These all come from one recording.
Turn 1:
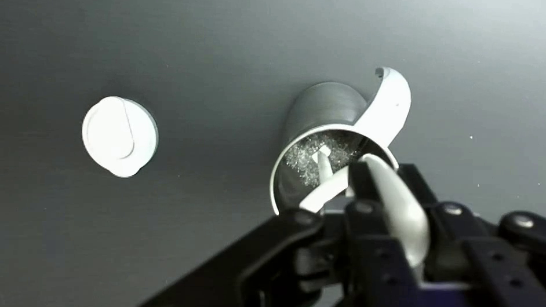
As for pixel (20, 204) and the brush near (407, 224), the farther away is pixel (20, 204).
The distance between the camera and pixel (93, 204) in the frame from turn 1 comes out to 22.2in.
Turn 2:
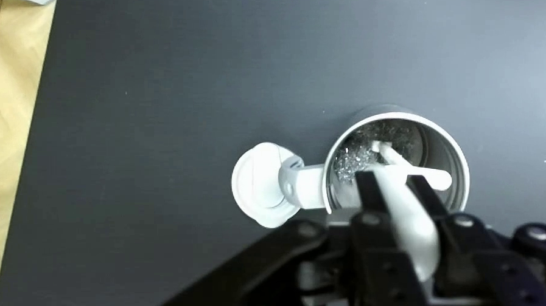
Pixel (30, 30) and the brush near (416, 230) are 63.9in apart.
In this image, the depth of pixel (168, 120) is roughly 21.4in.
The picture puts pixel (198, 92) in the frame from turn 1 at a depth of 20.0in.
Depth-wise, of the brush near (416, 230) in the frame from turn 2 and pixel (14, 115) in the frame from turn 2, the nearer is the brush near (416, 230) in the frame from turn 2.
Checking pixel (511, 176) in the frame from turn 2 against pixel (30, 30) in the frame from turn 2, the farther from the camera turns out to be pixel (30, 30) in the frame from turn 2.
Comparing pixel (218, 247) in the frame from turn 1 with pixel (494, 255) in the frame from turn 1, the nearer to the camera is pixel (494, 255) in the frame from turn 1.
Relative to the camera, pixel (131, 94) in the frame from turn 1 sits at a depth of 20.4in.
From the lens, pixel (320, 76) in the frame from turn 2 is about 19.5in away.
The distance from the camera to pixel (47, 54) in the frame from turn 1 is 20.5in.
